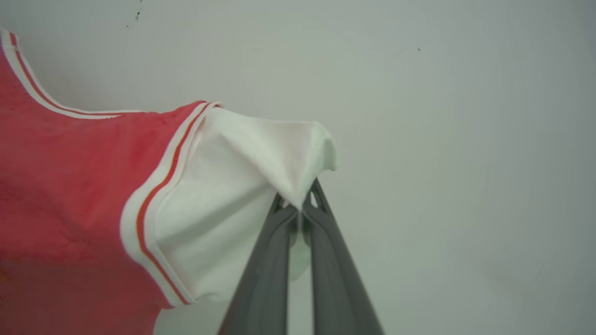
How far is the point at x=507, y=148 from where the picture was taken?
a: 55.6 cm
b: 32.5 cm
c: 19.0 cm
b
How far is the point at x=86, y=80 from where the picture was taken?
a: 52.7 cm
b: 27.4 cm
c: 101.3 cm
b
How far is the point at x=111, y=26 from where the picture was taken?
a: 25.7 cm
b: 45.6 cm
a
